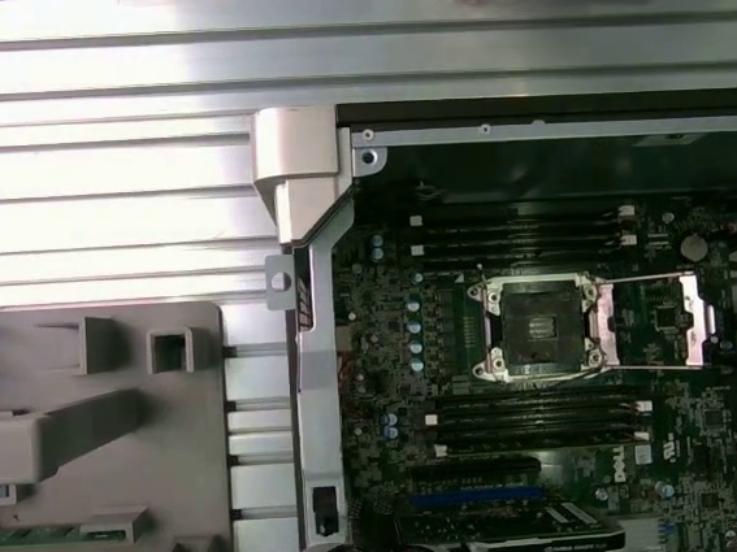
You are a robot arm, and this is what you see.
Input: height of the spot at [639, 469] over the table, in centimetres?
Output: roughly 1.6 cm
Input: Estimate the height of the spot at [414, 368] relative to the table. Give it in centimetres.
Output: roughly 2.6 cm
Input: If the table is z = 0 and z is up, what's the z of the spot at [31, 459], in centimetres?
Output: roughly 14.6 cm
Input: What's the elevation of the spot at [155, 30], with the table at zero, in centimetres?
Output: roughly 0.0 cm
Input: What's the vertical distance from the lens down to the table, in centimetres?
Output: roughly 38.0 cm
